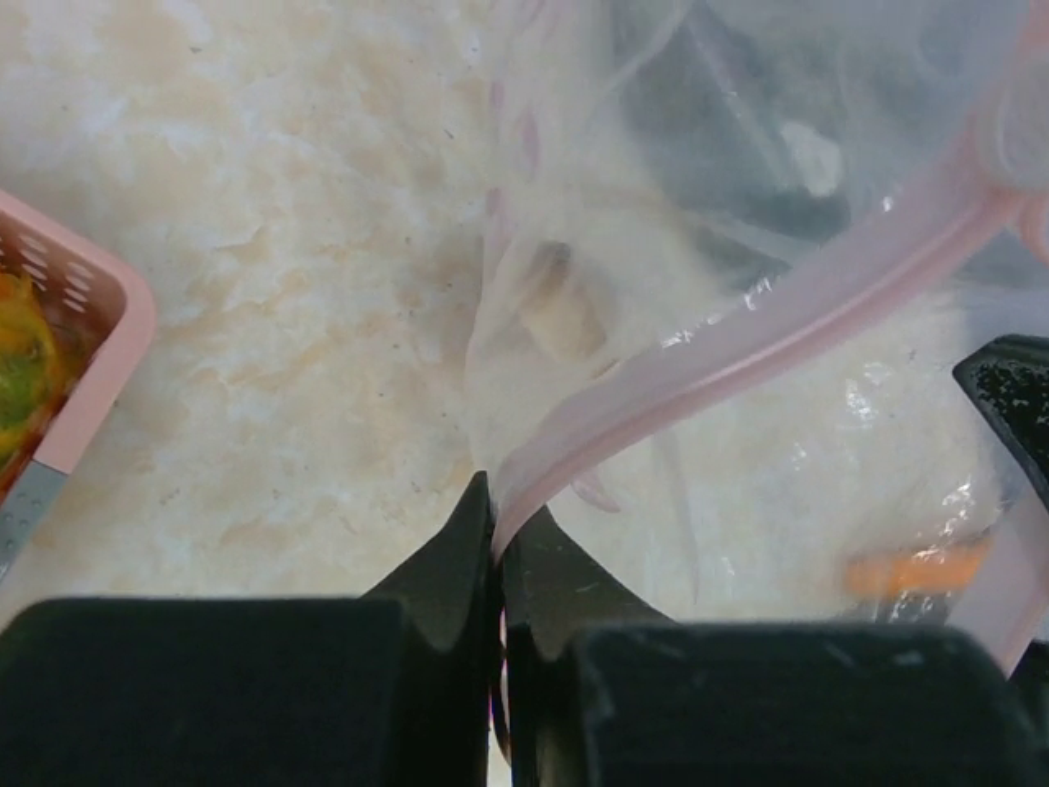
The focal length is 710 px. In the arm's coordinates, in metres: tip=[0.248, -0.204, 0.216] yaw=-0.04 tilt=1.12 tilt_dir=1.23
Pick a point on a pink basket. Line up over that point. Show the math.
Pink basket: at (41, 263)
Going straight down, the gripper lands at: (270, 498)
Gap right in the picture ≈ -0.093 m
Gap up in the picture ≈ 0.071 m
Picture right, in the arm's axes = (cos(yaw), sin(yaw)) = (cos(-0.04), sin(-0.04)) = (0.999, -0.040)
Picture up, in the arm's axes = (-sin(yaw), cos(yaw)) = (0.040, 0.999)
Move = gap right * picture right + gap up * picture up = -0.093 * (0.999, -0.040) + 0.071 * (0.040, 0.999) = (-0.090, 0.075) m
Goal = tip + move = (0.248, -0.204) + (-0.090, 0.075) = (0.158, -0.129) m
Length of the move = sqrt((-0.090)^2 + 0.075^2) = 0.117 m
Lined up before moving (within 0.02 m)? 0.117 >= 0.02, so no
